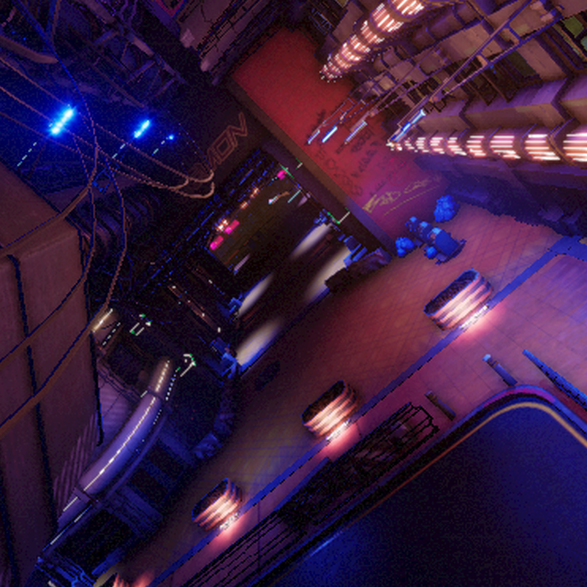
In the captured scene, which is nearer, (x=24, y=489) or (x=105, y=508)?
(x=24, y=489)

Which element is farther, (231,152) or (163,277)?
(163,277)

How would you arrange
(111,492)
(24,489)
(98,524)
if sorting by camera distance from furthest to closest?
(98,524)
(111,492)
(24,489)

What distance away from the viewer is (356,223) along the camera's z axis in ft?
96.5

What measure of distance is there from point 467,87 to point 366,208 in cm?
1121

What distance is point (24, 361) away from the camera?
24.0 ft

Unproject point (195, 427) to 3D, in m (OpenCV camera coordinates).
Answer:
(-5.93, 7.95, 29.45)

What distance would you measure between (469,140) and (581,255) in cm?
479

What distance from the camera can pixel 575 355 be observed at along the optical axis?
1399cm

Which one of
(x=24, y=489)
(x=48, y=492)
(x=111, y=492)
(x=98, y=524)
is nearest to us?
(x=24, y=489)

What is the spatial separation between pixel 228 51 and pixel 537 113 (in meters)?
12.9

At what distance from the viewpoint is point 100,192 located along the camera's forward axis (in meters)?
18.5

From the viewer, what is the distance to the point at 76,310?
9.64 metres

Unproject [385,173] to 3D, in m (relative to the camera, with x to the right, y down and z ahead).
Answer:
(4.42, -6.10, 26.65)

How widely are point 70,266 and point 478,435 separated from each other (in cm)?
1139

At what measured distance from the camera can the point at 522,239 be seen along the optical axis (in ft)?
65.1

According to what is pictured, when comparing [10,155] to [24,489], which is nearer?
[24,489]

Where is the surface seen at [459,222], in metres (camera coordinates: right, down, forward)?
(7.45, -3.31, 24.99)

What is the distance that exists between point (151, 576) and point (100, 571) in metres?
6.06

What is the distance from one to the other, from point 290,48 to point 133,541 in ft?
84.7

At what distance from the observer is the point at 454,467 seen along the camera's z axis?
46.8 feet

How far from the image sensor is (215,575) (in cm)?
1807

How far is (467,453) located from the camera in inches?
565
